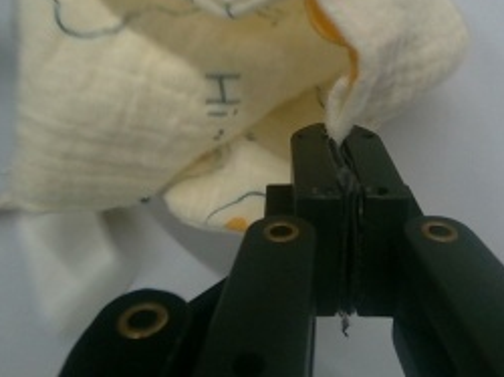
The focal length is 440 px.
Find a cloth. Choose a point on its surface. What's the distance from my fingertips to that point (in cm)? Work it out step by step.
Where the fingertips would meet: at (328, 160), depth ~ 11.2 cm
Cloth: at (218, 33), depth ~ 10.4 cm
Forward = object depth - fingertip depth = 10.4 - 11.2 = -0.8 cm
Right of the fingertips ~ -2.7 cm
Down from the fingertips ~ -3.1 cm
Total distance = sqrt(forward**2 + right**2 + down**2) = sqrt((-0.8)**2 + (-2.7)**2 + (-3.1)**2) = 4.2 cm
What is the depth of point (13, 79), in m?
0.21
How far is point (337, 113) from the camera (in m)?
0.10
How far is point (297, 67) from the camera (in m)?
0.12
